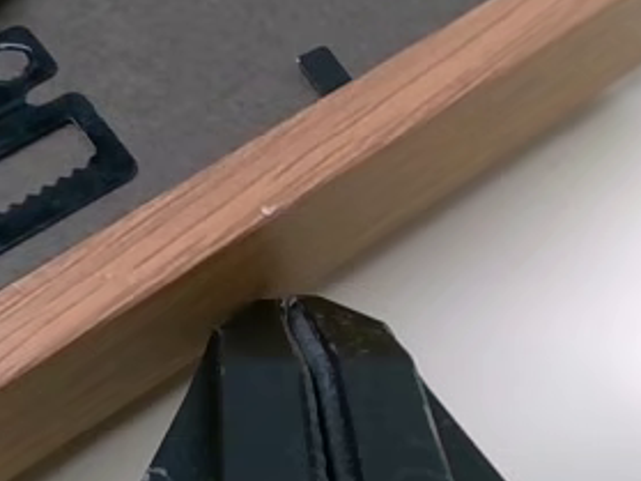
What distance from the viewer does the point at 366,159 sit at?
9.5cm

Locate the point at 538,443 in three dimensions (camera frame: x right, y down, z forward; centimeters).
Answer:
(2.4, 2.3, 10.6)

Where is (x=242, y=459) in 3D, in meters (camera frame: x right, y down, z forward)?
(-0.006, 0.016, 0.065)

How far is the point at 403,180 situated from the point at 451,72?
13 mm

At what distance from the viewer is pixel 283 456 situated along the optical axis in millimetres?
66

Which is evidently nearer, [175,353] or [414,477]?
[414,477]

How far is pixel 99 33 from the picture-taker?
4.32 inches

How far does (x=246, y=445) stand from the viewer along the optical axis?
0.219 feet

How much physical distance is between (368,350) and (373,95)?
0.032 m

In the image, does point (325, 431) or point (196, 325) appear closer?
point (325, 431)

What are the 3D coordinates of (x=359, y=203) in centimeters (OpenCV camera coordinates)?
(0.4, -0.4, 10.1)

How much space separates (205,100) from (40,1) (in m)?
0.028

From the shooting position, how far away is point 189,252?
8.7cm

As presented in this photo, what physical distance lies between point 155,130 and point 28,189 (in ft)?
0.051

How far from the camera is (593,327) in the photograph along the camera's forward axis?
11.4 centimetres

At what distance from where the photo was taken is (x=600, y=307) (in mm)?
116

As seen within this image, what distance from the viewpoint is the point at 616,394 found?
0.110 meters

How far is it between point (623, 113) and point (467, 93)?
0.041 metres

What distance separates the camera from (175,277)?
0.086m

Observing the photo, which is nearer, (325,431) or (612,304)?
(325,431)
